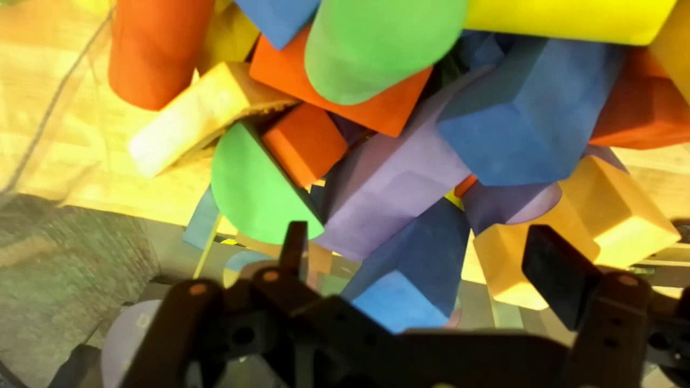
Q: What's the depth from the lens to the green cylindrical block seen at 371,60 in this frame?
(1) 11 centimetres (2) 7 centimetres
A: 1
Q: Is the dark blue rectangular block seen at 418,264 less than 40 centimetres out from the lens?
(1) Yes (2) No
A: 1
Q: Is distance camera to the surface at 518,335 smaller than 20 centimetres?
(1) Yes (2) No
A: 1
